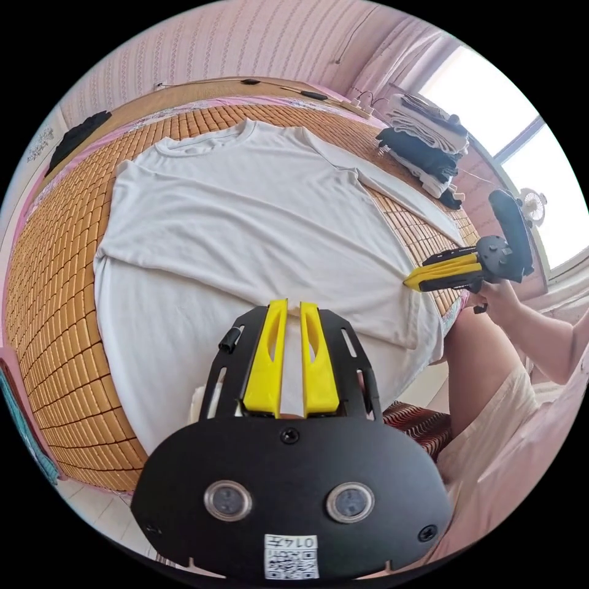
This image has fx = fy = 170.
How far does pixel (436, 322) sit from pixel (358, 281)? Measure in cm. Use a full sentence. Answer: The distance separating pixel (358, 281) and pixel (436, 322) is roughly 22.5 centimeters.
Estimate the distance from the camera to pixel (436, 322). Measure in cm. Use a full sentence. Answer: The range from the camera to pixel (436, 322) is 29.7 centimeters.
Camera distance of pixel (366, 210)? Measure in cm. Use a full sentence. Answer: The image puts pixel (366, 210) at a depth of 30.1 centimeters.
checking depth order, pixel (154, 399) or pixel (358, 281) nearer the camera? Use a full sentence. Answer: Comparing how far pixel (154, 399) and pixel (358, 281) are from the camera, the nearer is pixel (154, 399).
